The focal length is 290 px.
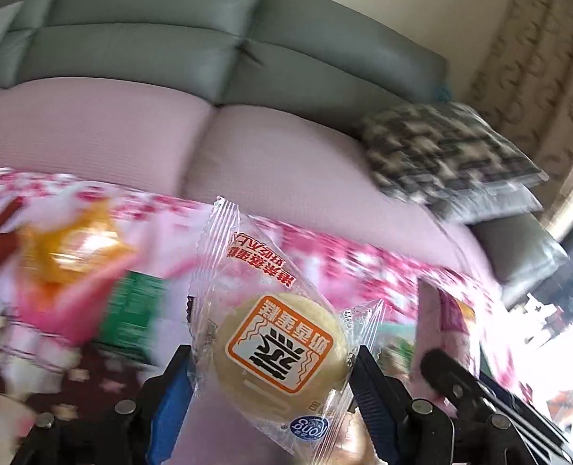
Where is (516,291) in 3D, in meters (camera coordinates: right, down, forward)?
(0.708, 0.145, 0.666)

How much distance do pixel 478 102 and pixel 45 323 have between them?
1.705 meters

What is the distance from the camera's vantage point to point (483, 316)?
1.365 ft

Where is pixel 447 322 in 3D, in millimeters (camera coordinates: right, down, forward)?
(103, 52, 156)

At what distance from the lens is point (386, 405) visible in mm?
71

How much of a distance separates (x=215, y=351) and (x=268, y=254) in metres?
0.042

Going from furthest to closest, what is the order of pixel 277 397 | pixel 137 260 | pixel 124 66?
pixel 124 66
pixel 137 260
pixel 277 397

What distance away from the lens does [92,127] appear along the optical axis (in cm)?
42.1

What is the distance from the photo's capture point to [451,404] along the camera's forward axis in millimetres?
115

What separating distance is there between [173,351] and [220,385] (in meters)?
0.134

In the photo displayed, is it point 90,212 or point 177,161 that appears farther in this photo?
point 177,161

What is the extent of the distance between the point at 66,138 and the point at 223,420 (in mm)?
491

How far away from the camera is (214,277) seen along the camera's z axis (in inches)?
4.04

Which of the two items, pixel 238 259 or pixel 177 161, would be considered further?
pixel 177 161

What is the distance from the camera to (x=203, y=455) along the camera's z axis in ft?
0.479

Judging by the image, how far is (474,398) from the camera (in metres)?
0.099

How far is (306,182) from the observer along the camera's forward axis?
1.616 ft
